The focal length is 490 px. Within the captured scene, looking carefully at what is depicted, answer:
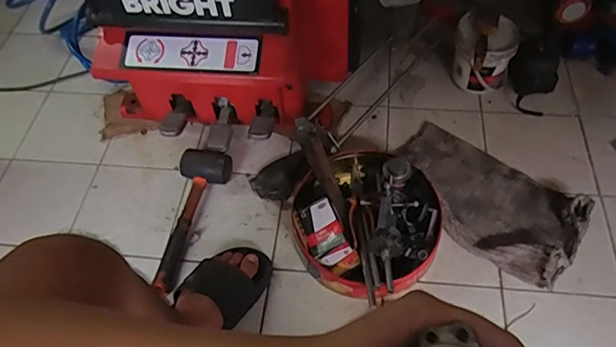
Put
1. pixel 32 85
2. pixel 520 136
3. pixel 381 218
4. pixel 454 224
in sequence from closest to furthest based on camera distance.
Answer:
pixel 381 218 < pixel 454 224 < pixel 520 136 < pixel 32 85

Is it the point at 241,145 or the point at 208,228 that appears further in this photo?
the point at 241,145

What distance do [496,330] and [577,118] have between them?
36.75 inches

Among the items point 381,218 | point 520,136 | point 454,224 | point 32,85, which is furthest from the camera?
point 32,85

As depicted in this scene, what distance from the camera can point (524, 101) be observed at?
3.426 ft

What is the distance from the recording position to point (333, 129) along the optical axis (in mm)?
1044

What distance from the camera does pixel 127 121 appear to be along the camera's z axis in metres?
1.07

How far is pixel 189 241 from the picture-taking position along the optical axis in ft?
2.96

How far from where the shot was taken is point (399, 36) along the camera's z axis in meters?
1.05

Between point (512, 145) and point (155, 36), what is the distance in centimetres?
72.2

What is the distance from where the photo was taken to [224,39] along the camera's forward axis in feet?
2.74

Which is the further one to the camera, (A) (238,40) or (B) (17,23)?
(B) (17,23)

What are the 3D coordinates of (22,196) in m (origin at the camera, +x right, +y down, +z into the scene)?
(-0.581, 0.048, 1.005)

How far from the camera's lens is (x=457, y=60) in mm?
1056

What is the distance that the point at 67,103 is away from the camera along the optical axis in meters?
1.13

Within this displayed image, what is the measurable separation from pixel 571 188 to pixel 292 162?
541mm

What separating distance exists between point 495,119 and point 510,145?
0.07 m

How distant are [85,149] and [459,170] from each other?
77.1 centimetres

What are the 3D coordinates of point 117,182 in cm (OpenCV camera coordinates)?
(-38.8, 1.8, 100.2)

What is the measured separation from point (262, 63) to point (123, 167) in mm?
396

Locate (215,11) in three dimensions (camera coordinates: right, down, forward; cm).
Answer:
(-14.9, -26.2, 79.8)

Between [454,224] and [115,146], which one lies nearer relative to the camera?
[454,224]

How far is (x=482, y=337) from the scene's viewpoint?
233 millimetres
